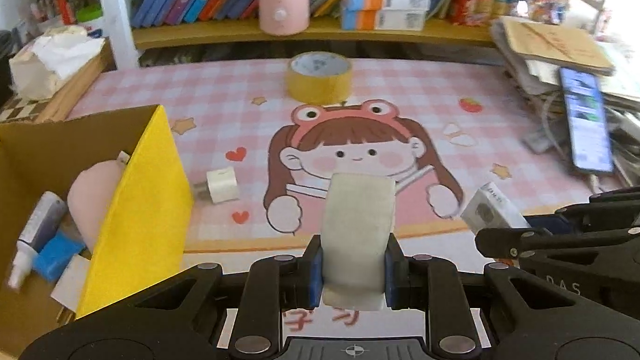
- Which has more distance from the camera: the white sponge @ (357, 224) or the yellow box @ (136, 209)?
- The yellow box.
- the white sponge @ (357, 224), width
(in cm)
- 2.5 cm.
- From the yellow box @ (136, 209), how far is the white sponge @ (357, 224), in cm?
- 16.2 cm.
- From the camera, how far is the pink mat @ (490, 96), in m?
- 0.520 m.
